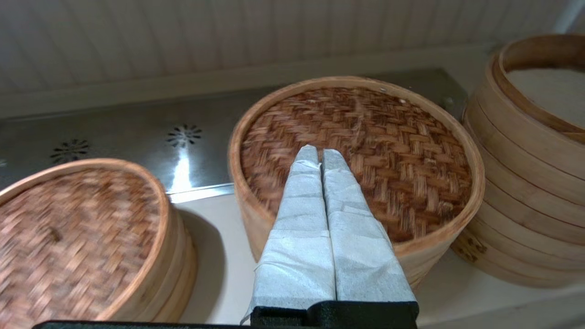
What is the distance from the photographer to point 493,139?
0.353 meters

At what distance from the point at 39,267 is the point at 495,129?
55.0 centimetres

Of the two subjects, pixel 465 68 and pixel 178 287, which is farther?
pixel 465 68

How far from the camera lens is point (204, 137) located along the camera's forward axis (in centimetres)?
69.8

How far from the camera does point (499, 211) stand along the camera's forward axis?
37.7 cm

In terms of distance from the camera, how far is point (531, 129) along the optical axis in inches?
11.99

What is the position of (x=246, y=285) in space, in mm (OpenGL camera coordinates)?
(-71, -179, -454)

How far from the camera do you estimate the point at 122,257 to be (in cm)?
34.7

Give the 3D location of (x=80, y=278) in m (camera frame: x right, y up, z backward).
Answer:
(-0.236, -0.121, -0.327)

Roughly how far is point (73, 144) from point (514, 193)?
0.857 meters

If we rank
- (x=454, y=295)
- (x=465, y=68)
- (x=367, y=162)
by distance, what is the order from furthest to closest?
(x=465, y=68)
(x=454, y=295)
(x=367, y=162)

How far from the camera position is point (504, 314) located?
43.8 centimetres

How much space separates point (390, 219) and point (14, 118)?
971 mm

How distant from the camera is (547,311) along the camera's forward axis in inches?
17.63

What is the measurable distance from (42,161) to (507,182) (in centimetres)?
87.6

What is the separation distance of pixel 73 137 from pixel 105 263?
0.518 meters

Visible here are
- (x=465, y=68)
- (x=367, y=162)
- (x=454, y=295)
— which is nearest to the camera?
(x=367, y=162)

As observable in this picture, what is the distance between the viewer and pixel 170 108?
2.556ft

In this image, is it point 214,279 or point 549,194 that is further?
point 214,279

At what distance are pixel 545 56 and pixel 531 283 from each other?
1.057 ft

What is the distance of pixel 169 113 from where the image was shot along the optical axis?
0.761 metres

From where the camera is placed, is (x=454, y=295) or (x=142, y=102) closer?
(x=454, y=295)

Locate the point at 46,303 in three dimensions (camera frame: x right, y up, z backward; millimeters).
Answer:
(-259, -142, -310)
